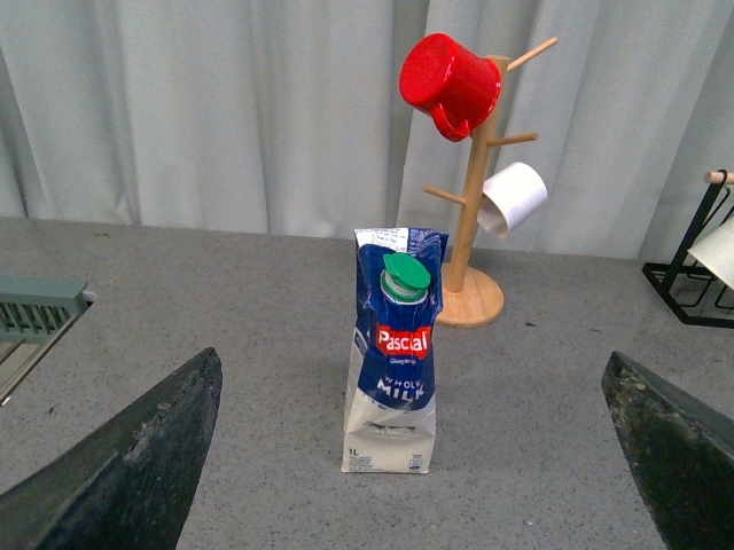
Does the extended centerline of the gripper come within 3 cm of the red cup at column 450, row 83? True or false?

False

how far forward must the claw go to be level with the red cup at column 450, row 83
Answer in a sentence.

The gripper's remaining advance to be level with the red cup at column 450, row 83 is 13.6 in.

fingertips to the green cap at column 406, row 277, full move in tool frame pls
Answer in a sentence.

The fingertips will meet the green cap at column 406, row 277 after a gripper-frame move of 0.6 in to the right, 3.0 in down and 6.8 in forward.

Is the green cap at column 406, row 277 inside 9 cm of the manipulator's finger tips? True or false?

False

